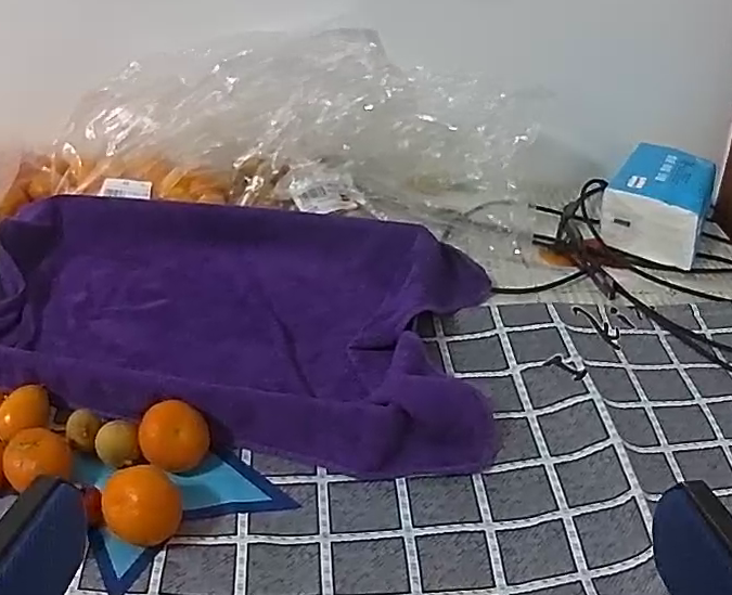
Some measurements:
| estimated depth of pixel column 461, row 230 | 574 millimetres |
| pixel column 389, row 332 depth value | 432 millimetres |
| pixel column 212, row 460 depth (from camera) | 368 millimetres |
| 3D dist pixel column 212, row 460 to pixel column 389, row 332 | 140 millimetres |
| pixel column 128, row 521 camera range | 302 millimetres |
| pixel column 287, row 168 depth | 575 millimetres |
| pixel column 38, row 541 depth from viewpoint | 88 millimetres |
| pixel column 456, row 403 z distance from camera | 365 millimetres |
